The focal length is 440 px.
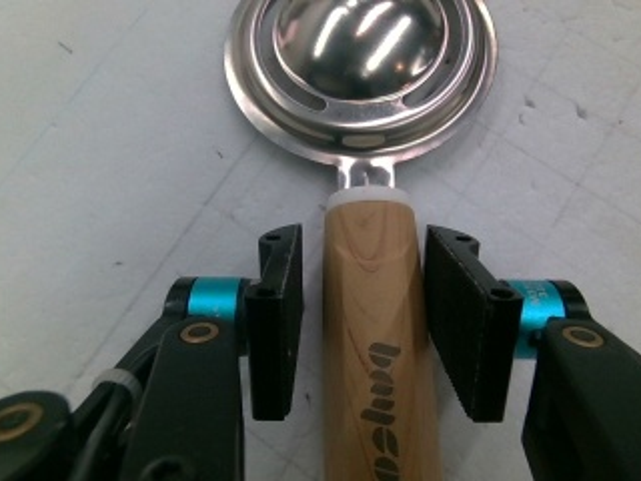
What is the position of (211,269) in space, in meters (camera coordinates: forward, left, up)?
(0.112, 0.028, -0.007)

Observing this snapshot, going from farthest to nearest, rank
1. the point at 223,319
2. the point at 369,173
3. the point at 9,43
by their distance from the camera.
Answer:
the point at 9,43
the point at 369,173
the point at 223,319

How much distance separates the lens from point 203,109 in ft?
0.395

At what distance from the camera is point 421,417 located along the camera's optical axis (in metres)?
0.077

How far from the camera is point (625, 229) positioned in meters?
0.111

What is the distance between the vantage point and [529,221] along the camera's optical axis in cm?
11.2

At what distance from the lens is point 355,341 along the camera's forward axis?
0.259ft

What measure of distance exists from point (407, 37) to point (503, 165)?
4.2 cm

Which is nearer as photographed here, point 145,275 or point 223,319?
point 223,319

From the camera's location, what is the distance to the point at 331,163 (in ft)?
0.344

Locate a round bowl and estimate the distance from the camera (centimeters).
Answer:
[359, 69], 10.3 centimeters

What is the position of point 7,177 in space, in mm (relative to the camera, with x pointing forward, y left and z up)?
(118, 85, 17)

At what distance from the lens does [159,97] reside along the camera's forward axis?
0.122 meters

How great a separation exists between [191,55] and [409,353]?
0.101 meters

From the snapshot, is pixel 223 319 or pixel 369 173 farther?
pixel 369 173

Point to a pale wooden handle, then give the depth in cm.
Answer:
(377, 331), 7.9 cm

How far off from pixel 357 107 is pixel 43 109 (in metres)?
0.089

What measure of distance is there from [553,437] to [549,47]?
10.7 cm

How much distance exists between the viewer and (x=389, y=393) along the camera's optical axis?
0.076m
